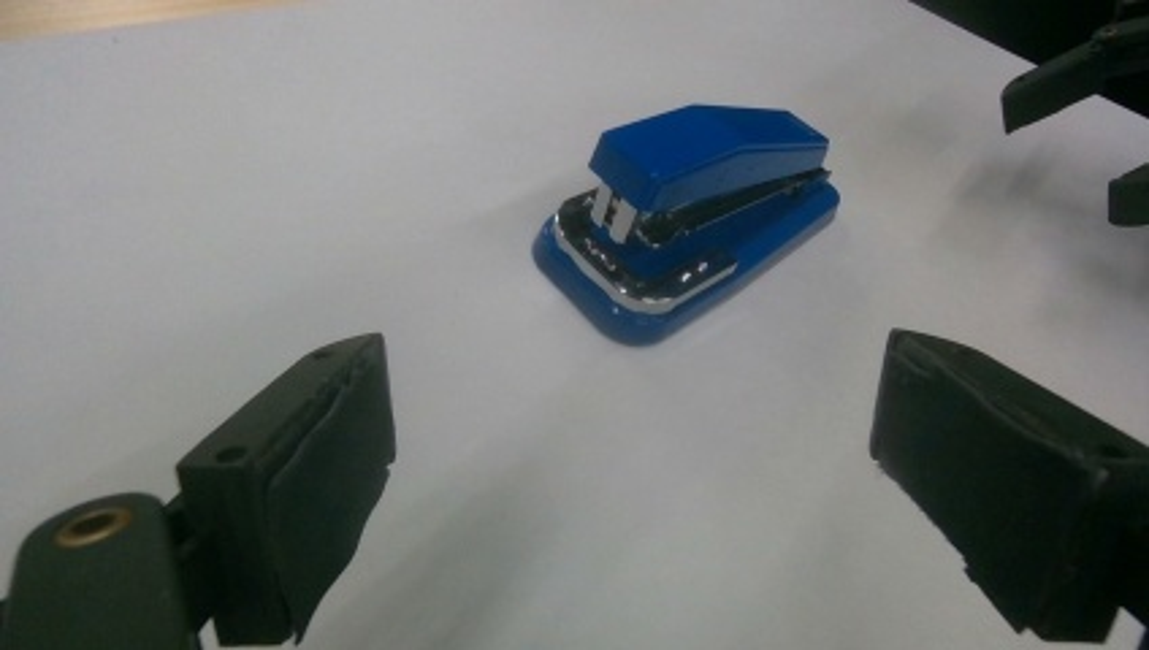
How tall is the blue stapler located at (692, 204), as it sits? 5.4 cm
